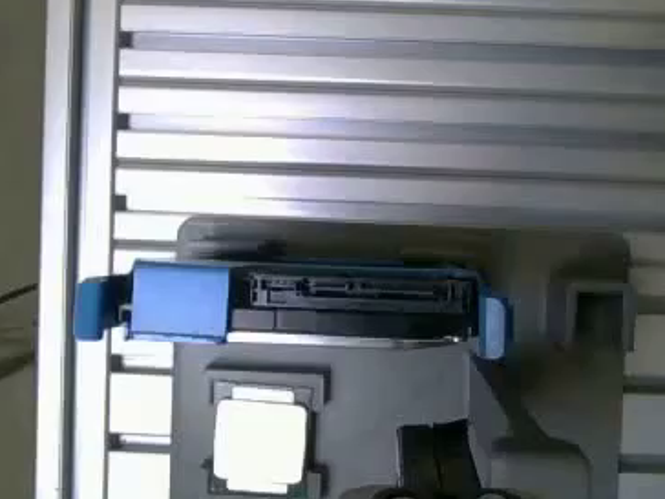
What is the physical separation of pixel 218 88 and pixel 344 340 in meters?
0.196

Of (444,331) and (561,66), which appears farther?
(561,66)

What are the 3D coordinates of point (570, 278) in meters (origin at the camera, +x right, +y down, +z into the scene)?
(0.116, 0.014, 0.347)

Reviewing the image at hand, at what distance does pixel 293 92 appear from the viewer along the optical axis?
0.358m

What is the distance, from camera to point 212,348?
13.90 inches

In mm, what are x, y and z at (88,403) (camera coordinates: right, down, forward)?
(-121, 77, 369)

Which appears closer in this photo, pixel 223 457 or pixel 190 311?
pixel 190 311

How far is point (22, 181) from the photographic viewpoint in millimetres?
1193

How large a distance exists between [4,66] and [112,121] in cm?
95.9

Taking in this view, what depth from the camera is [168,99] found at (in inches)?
14.33

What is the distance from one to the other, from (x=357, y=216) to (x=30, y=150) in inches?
38.82

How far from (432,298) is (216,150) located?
18.9 cm

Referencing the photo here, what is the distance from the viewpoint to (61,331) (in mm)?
368

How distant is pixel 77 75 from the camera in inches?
14.56

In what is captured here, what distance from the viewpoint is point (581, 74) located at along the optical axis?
34.7 centimetres

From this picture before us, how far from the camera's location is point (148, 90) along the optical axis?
14.36 inches

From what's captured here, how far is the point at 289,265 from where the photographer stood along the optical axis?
0.213 m

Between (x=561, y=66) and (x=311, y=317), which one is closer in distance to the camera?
(x=311, y=317)

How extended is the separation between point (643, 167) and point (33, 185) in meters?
1.059

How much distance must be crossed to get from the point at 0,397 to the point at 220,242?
3.298 ft

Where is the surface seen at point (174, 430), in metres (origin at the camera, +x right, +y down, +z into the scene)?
(-0.076, 0.087, 0.356)
